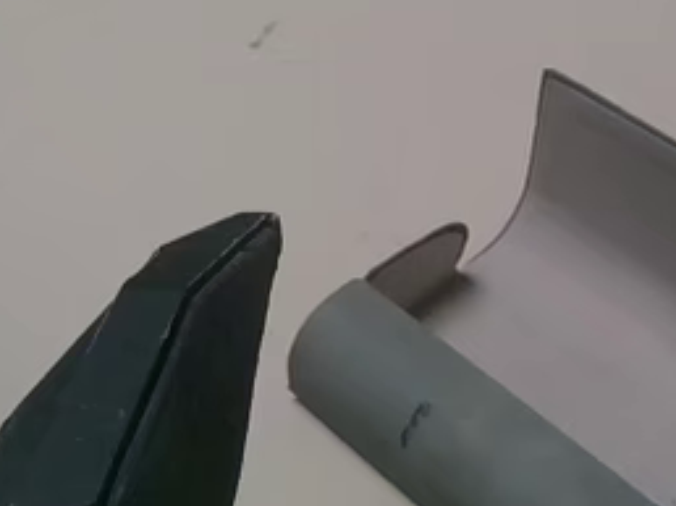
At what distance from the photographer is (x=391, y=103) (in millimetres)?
311

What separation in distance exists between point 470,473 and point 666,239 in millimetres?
81

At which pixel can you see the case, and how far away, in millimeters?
[624, 329], 254 millimeters

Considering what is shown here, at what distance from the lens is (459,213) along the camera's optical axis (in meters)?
0.280

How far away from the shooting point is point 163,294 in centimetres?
10.2

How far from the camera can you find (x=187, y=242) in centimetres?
11.3

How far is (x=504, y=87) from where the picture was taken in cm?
31.9

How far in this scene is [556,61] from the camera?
331 millimetres

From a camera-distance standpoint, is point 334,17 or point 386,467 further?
point 334,17

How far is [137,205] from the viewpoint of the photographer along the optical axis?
0.903ft

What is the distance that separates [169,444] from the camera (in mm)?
92

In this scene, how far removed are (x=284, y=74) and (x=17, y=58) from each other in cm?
7.9

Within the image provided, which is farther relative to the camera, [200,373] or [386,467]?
[386,467]

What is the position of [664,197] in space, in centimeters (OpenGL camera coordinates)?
(7.7, 1.3, -23.8)

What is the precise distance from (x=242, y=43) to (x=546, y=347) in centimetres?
14.4

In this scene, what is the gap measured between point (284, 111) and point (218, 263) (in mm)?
202

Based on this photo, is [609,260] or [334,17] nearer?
[609,260]

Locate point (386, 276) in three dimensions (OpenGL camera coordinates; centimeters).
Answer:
(1.1, -0.5, -23.3)
